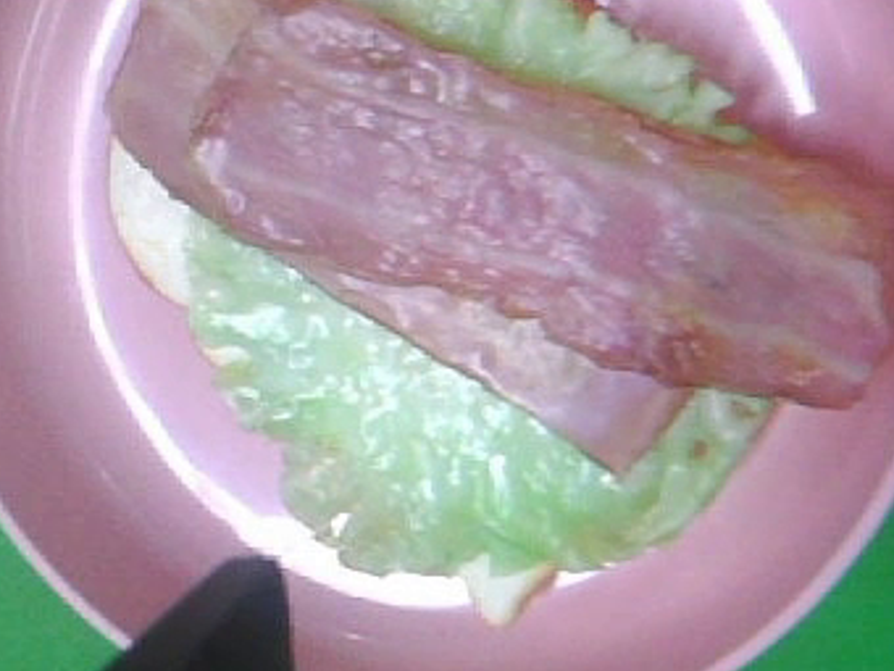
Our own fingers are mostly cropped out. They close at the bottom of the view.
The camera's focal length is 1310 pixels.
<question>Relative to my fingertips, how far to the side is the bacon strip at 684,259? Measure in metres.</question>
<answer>0.020 m to the right</answer>
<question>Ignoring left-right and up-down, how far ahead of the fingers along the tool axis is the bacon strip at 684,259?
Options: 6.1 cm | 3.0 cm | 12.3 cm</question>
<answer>12.3 cm</answer>
